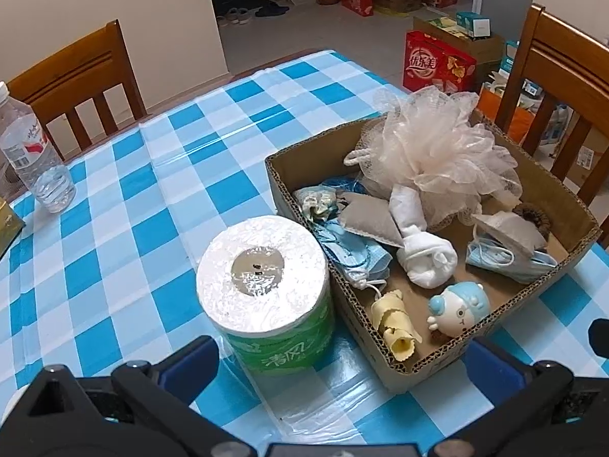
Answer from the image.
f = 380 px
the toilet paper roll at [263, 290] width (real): 4 in
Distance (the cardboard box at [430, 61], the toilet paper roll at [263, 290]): 71 in
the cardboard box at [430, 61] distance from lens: 67 in
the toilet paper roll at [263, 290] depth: 10 in
